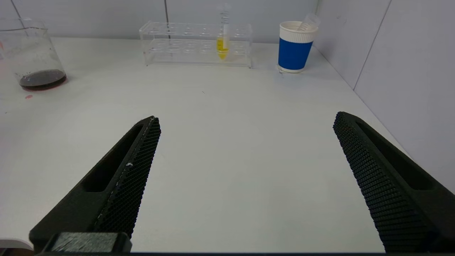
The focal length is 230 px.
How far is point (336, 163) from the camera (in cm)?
29.7
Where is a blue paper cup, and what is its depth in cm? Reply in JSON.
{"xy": [296, 39], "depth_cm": 45.4}
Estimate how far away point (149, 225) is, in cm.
22.3
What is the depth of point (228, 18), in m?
0.629
